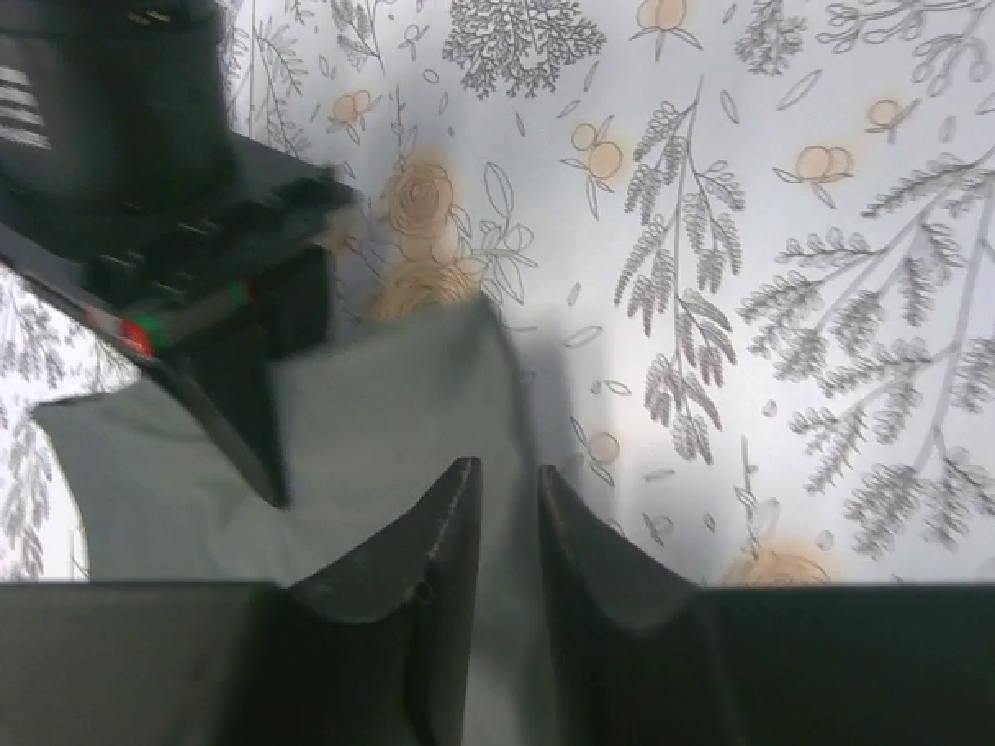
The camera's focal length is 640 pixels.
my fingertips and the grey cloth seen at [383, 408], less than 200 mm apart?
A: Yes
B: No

A

